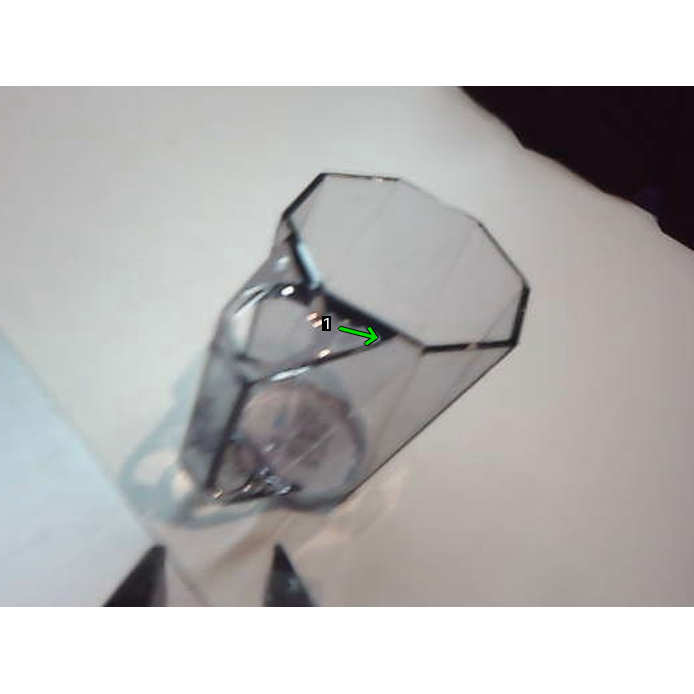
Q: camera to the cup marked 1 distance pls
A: 16 centimeters
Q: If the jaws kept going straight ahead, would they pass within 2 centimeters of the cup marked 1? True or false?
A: false
